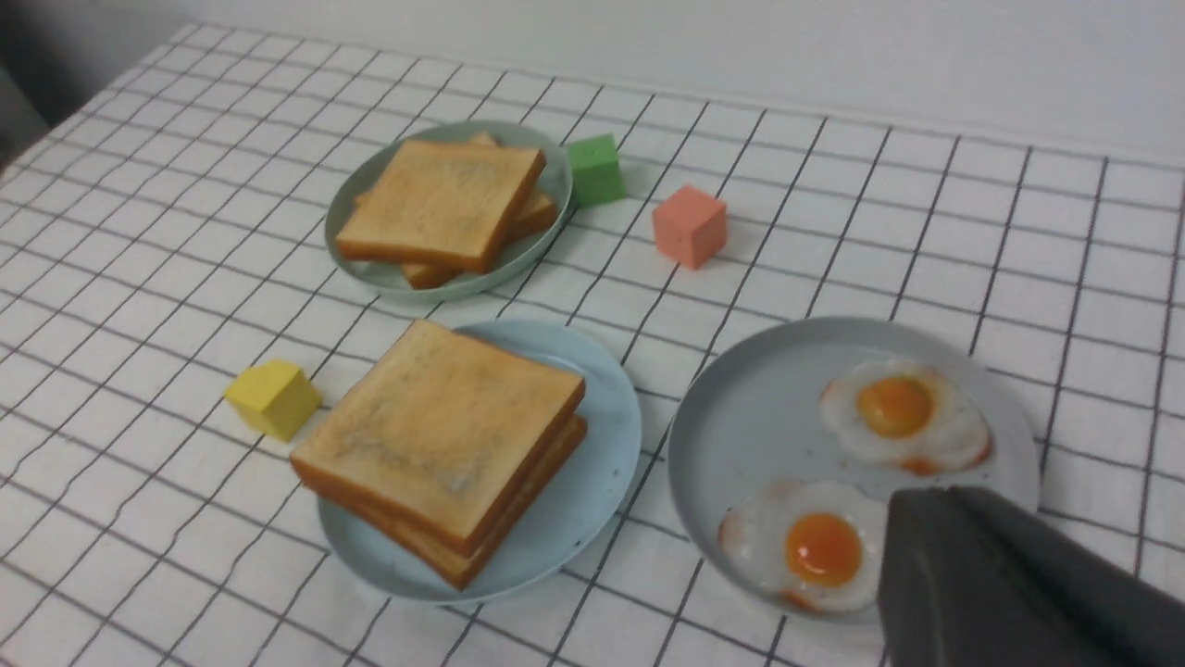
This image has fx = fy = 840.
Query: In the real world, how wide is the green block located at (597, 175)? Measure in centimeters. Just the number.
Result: 3.4
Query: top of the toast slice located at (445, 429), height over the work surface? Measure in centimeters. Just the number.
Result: 5.6
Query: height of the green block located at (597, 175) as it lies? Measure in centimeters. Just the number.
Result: 3.7
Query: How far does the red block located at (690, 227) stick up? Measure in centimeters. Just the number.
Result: 3.5
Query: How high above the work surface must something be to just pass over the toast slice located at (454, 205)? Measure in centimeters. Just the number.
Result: 4.7
